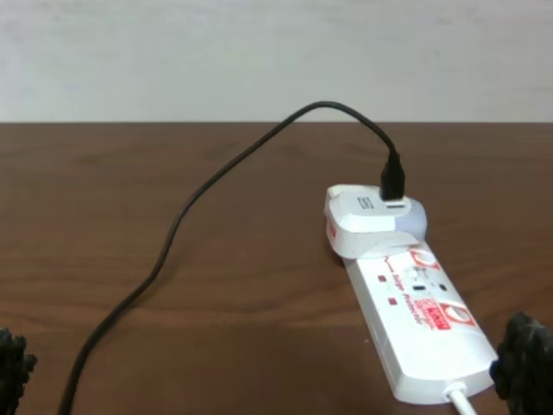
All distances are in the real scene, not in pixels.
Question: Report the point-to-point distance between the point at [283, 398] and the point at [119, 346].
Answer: Straight line: 11.0cm.

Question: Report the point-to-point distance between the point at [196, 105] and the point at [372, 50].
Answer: Straight line: 23.0cm.

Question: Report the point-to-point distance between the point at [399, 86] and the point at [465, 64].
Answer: Straight line: 8.6cm.

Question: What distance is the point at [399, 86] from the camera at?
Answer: Depth: 62.2cm.

